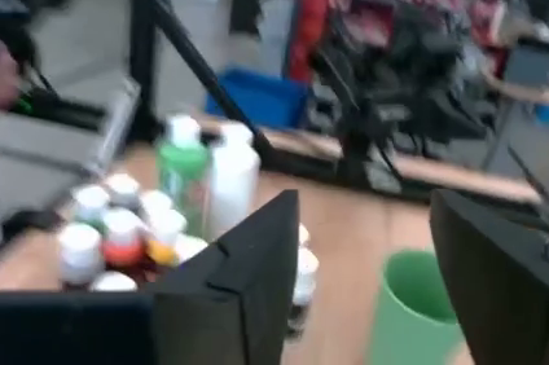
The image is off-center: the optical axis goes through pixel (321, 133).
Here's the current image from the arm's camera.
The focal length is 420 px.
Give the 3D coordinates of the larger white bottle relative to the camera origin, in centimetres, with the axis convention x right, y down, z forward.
(-9.1, 2.5, 44.1)

